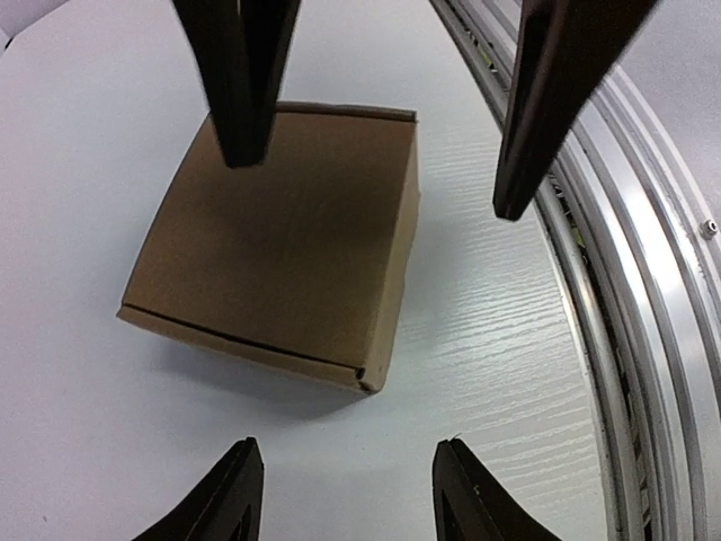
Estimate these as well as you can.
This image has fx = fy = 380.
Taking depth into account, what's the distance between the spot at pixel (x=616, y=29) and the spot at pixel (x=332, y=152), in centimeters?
11.1
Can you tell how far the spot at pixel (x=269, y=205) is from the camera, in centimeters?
14.3
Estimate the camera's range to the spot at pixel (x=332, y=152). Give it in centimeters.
14.7
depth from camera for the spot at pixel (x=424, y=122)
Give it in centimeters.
22.7
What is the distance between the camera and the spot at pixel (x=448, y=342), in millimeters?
177
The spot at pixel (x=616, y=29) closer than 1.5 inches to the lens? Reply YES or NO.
NO.
